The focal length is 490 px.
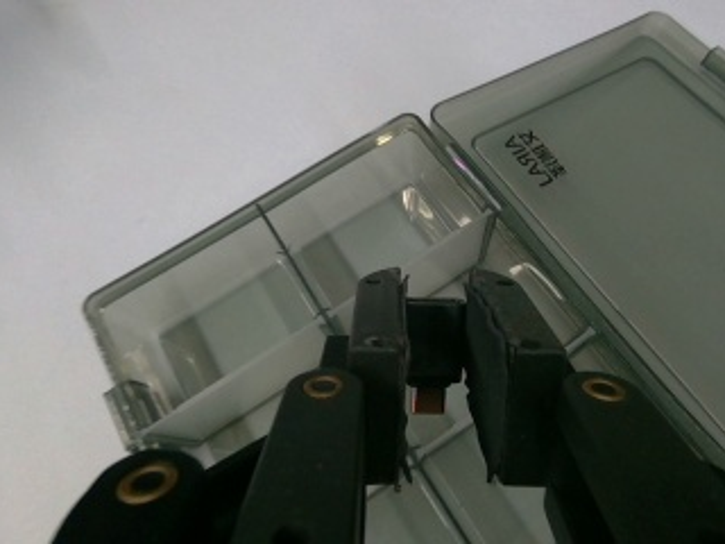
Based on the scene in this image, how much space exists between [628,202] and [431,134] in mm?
87

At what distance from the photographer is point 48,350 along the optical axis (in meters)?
0.205

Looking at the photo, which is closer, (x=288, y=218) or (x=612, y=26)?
(x=288, y=218)

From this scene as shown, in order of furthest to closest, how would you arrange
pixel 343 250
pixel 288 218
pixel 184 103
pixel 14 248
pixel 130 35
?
pixel 130 35 → pixel 184 103 → pixel 14 248 → pixel 343 250 → pixel 288 218

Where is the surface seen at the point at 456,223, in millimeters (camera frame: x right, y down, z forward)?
(39, -20, 202)

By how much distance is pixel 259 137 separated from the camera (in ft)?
0.765

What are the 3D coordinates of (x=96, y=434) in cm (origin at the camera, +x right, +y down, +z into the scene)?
(-10.0, 6.1, 19.0)

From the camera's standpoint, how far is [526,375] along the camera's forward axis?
0.064 meters

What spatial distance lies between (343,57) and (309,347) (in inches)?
6.09

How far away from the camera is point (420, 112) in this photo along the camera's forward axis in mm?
227

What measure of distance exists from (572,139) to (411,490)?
15.3cm

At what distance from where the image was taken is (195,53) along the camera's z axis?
258mm

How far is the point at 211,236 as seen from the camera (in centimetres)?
16.8

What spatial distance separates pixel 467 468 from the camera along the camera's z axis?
0.168m

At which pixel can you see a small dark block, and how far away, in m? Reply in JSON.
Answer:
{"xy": [431, 345], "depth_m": 0.083}

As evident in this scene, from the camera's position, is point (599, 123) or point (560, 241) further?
point (599, 123)

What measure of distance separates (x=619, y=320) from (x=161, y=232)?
0.191m

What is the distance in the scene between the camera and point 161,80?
0.254 m
